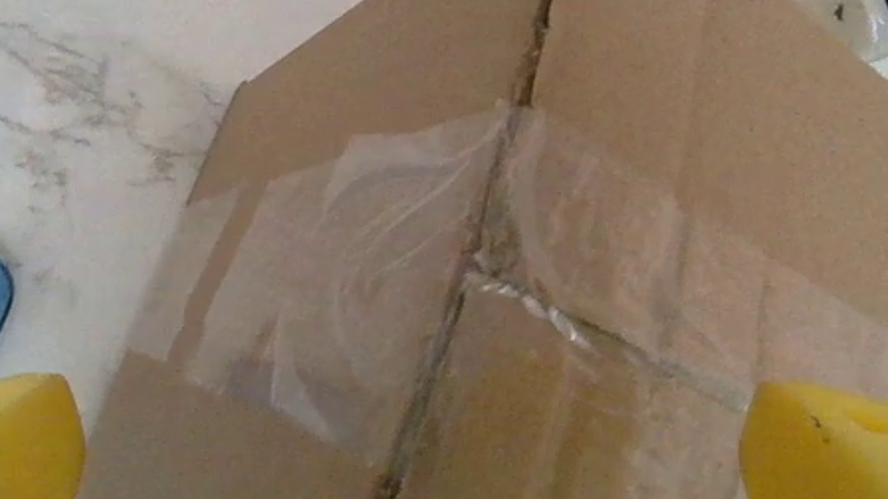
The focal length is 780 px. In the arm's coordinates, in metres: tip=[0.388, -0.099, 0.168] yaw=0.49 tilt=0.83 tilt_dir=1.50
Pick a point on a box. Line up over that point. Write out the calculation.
Box: pixel (605, 301)
Where the gripper would land: (411, 420)
Offset right in the image ≈ 0.021 m
Offset up in the image ≈ 0.015 m
Image right, in the arm's axes = (cos(yaw), sin(yaw)) = (cos(0.49), sin(0.49)) = (0.882, 0.471)
Image up, in the arm's axes = (-sin(yaw), cos(yaw)) = (-0.471, 0.882)
Move = offset right × image right + offset up × image up = 0.021 × (0.882, 0.471) + 0.015 × (-0.471, 0.882) = (0.011, 0.023) m
Target = tip + move = (0.388, -0.099) + (0.011, 0.023) = (0.399, -0.076) m
Length of the move = √(0.011² + 0.023²) = 0.025 m
Lined up before moving (within 0.02 m)? 0.025 ≥ 0.02, so no
